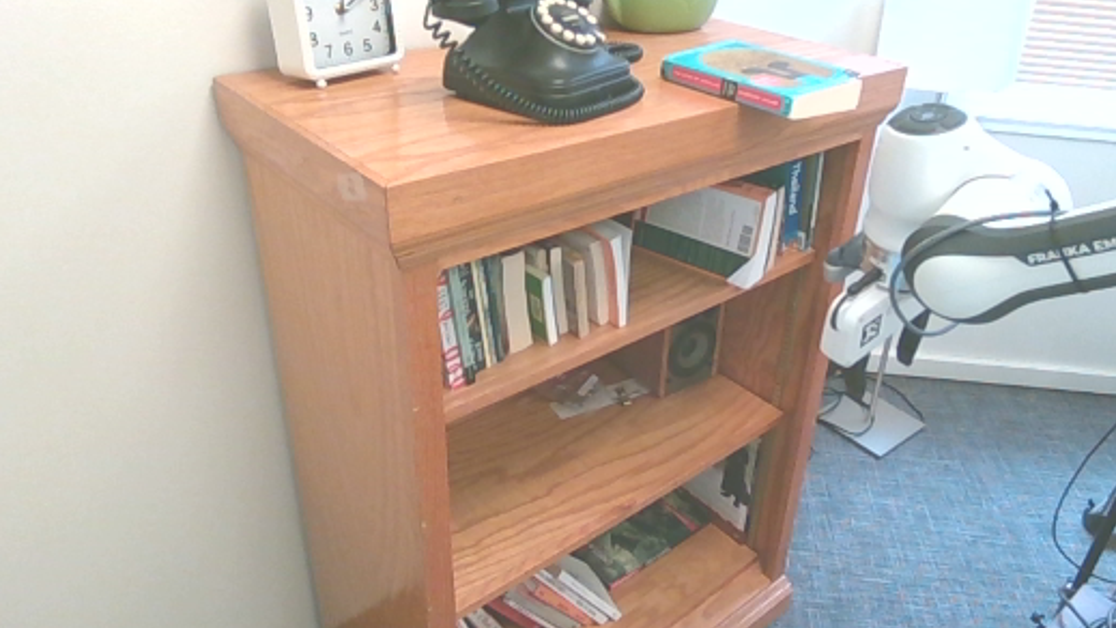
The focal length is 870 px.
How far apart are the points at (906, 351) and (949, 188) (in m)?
0.283
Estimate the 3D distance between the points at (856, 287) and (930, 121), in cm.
17.4
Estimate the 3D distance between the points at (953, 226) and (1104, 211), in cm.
10.8
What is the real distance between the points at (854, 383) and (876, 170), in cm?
26.8
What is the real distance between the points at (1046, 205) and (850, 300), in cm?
19.6
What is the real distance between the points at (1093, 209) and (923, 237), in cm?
12.6
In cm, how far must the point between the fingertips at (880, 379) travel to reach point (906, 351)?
4.5
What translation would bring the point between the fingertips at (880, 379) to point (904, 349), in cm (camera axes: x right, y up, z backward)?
2.9, 3.5, -0.4
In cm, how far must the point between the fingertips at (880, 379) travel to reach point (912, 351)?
4.9
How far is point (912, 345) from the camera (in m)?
0.994
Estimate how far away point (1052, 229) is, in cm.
64.9
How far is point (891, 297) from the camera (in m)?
0.877
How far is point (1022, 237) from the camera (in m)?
0.664
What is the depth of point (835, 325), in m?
0.863
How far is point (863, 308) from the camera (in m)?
0.854
